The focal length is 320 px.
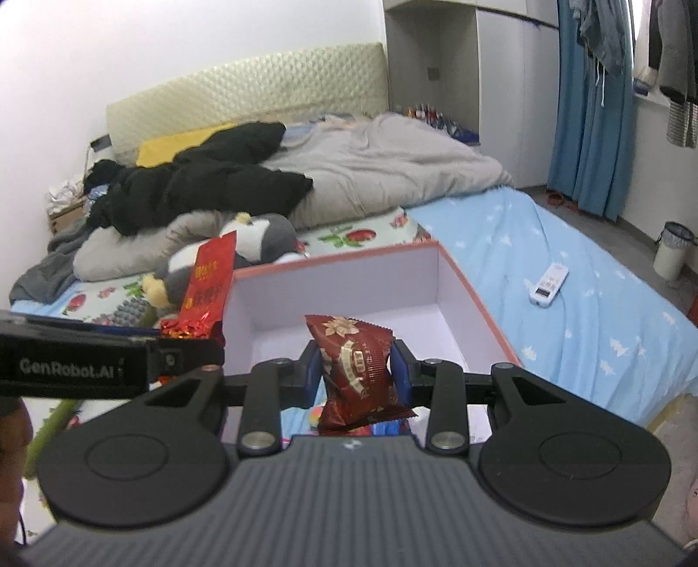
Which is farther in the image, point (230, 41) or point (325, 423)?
point (230, 41)

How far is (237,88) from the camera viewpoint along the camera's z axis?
5.369 ft

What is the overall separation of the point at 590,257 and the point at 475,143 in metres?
1.41

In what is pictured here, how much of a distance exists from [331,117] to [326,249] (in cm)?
87.5

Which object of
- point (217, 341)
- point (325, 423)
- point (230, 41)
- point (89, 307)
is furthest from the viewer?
point (230, 41)

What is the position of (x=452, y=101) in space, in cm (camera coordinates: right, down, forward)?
(65.4, -111.6, 188.6)

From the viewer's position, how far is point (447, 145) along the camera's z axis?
3.512 ft

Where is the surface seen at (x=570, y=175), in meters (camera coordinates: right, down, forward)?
(1.588, -0.688, 1.923)

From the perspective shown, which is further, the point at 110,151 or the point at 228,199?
the point at 110,151

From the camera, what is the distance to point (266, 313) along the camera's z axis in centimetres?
47.6

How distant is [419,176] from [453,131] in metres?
1.19

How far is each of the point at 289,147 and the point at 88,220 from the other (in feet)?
2.71

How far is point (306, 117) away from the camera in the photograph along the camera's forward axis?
1817 millimetres

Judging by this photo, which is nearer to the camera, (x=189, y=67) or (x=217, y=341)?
(x=217, y=341)

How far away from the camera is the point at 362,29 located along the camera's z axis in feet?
5.51

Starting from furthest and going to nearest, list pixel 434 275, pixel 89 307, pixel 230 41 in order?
pixel 230 41 → pixel 89 307 → pixel 434 275

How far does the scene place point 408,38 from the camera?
171.3 cm

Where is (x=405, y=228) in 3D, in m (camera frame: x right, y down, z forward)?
(0.118, -0.093, 0.731)

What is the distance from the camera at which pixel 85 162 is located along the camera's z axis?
1.47m

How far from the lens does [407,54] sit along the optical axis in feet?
5.84

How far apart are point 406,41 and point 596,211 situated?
1729 millimetres

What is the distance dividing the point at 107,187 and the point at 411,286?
6.023 ft

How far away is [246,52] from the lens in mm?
1588
